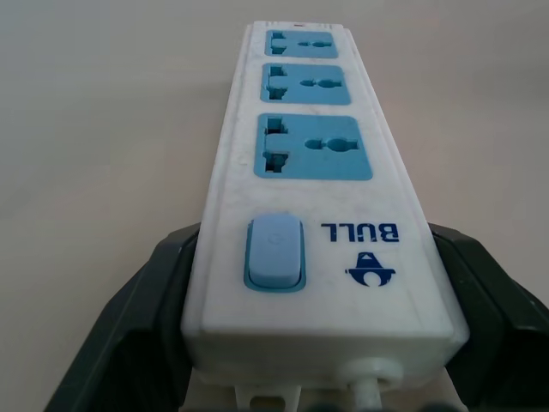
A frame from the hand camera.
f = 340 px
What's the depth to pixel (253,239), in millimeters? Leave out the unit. 71
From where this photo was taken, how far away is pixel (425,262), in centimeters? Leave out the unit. 7.2
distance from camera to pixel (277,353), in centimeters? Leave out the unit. 6.5
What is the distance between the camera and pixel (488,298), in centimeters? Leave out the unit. 6.1
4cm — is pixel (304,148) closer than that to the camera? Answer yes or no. no
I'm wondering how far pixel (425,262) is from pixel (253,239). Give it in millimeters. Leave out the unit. 37
